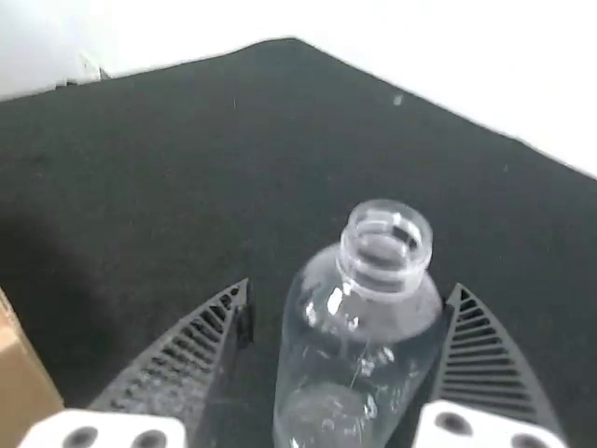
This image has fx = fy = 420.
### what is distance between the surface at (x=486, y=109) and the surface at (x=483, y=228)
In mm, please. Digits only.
183

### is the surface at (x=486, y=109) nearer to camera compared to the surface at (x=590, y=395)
no

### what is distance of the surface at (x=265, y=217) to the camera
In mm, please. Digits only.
258

